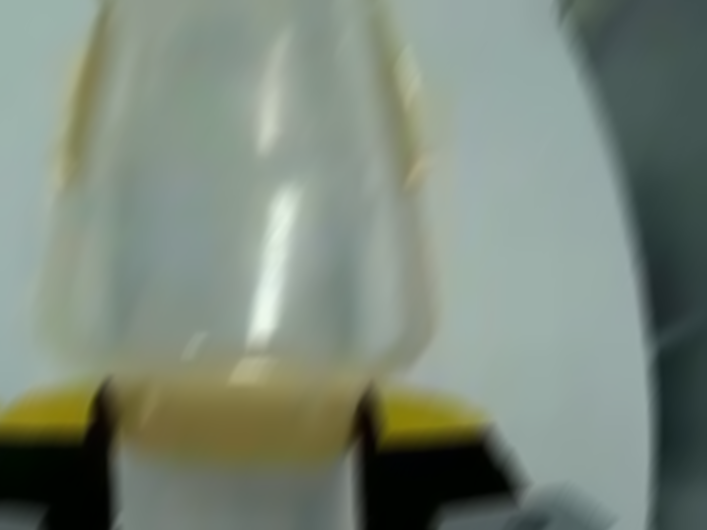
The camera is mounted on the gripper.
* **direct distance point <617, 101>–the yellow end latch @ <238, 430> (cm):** 37.9
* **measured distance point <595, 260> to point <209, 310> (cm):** 21.6
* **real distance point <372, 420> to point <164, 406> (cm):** 5.0
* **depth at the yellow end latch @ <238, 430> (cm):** 12.1
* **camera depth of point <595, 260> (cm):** 27.8
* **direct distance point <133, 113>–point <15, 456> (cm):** 18.3
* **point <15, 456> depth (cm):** 7.2
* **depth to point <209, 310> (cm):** 20.1
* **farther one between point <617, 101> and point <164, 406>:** point <617, 101>
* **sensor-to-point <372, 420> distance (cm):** 10.9
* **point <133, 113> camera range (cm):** 21.3
